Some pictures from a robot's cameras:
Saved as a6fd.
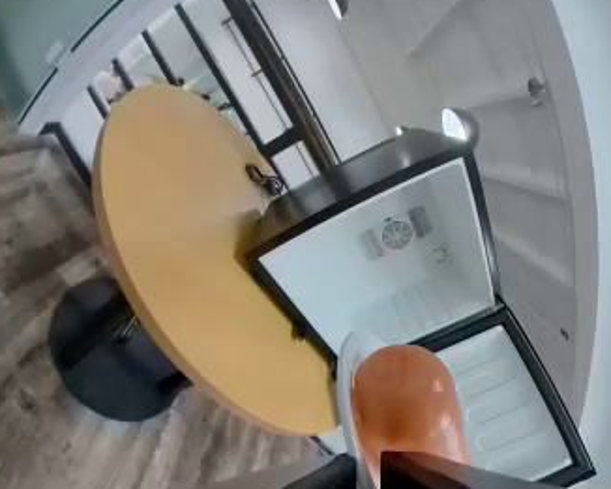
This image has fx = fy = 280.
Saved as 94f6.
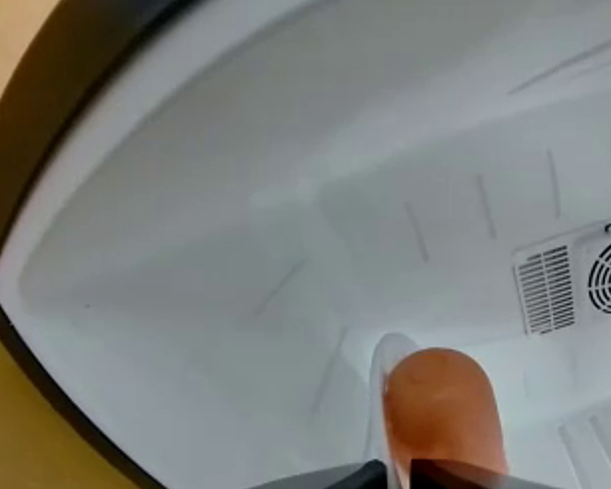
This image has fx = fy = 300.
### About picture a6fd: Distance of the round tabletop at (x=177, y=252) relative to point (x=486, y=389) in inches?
Straight-line distance, point (x=486, y=389) to the round tabletop at (x=177, y=252): 25.3 in.

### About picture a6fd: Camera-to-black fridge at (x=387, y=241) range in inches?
The distance between the lens and the black fridge at (x=387, y=241) is 29.5 in.

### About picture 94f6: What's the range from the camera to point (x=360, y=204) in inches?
Point (x=360, y=204) has a depth from the camera of 9.4 in.

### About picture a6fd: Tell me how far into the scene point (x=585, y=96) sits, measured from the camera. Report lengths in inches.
Seen from the camera, point (x=585, y=96) lies at a depth of 34.3 in.

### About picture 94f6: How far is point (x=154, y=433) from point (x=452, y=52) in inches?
A straight line from point (x=154, y=433) to point (x=452, y=52) would be 10.3 in long.

